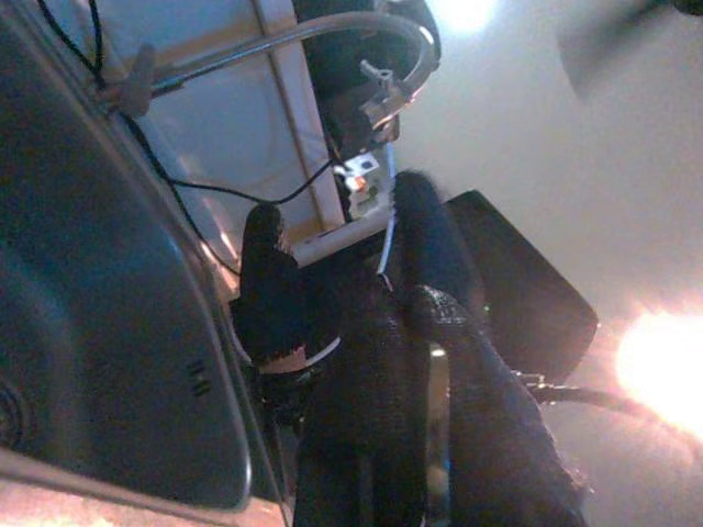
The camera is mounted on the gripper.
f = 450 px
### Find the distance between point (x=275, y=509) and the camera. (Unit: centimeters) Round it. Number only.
44

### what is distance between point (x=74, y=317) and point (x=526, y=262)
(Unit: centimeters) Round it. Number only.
57

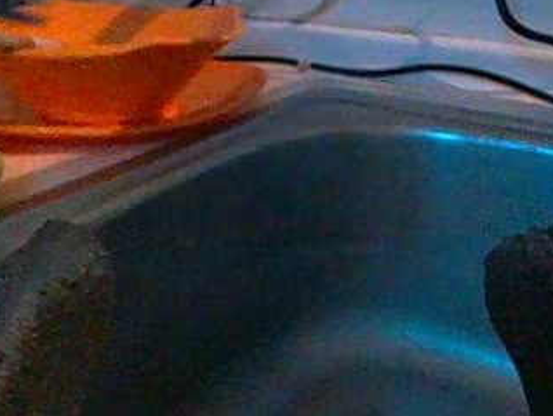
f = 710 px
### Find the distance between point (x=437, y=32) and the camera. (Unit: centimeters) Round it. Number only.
54

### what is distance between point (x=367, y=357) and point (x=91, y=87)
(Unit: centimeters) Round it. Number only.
25

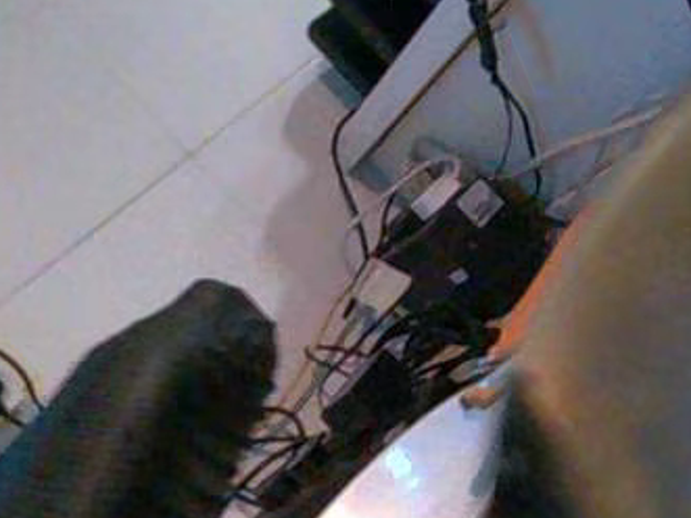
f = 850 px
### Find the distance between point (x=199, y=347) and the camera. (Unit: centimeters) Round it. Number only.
8

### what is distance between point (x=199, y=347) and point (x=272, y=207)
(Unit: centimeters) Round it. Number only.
85

